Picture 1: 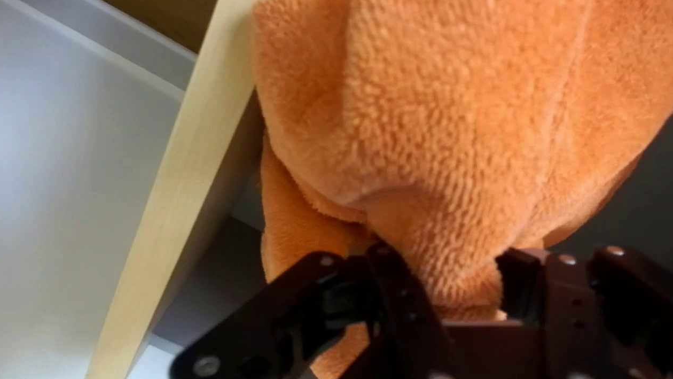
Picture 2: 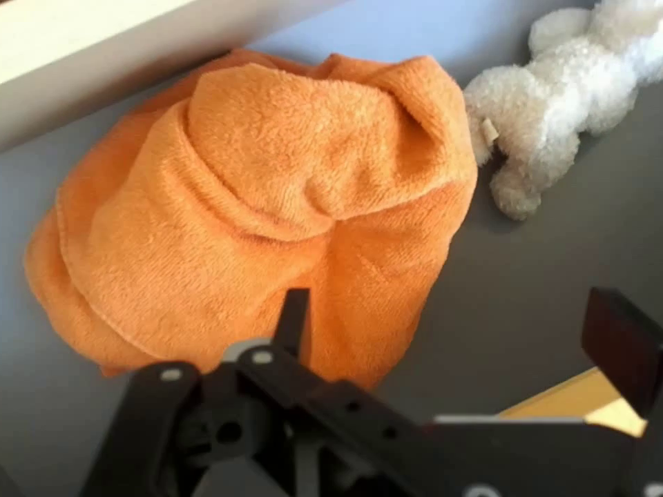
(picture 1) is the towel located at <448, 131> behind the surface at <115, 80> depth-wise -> No.
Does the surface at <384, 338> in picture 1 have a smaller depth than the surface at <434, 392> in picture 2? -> Yes.
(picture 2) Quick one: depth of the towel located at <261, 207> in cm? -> 24.2 centimetres.
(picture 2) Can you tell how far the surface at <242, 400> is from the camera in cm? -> 11.2 centimetres.
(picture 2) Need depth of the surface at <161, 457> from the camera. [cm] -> 8.5 centimetres.
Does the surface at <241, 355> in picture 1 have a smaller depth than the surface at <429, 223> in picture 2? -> Yes.
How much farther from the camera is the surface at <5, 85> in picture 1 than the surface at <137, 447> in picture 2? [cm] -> 45.9 centimetres.
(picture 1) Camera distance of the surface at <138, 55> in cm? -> 79.2 centimetres.
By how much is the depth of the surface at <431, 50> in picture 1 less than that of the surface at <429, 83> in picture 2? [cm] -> 13.8 centimetres.
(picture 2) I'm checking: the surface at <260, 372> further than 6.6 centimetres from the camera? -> Yes.
